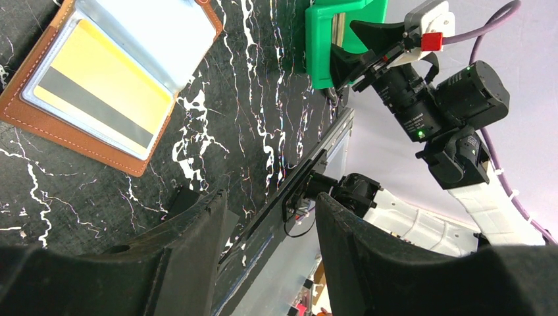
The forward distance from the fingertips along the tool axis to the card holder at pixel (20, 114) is 0.04 metres.
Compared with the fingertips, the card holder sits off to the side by 0.14 metres left.
